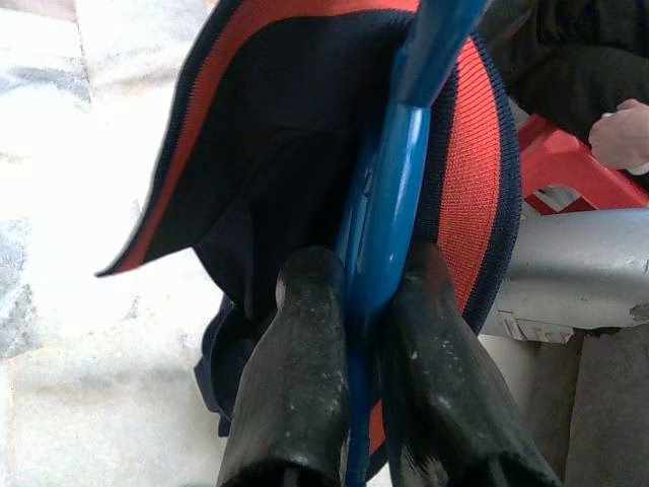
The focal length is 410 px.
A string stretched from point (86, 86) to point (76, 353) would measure 58.4 cm.
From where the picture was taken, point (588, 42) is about 68.5 cm away.
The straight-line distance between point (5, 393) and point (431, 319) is 77.3 cm.
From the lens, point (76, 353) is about 66.6 cm away.
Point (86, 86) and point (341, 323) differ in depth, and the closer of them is point (341, 323).
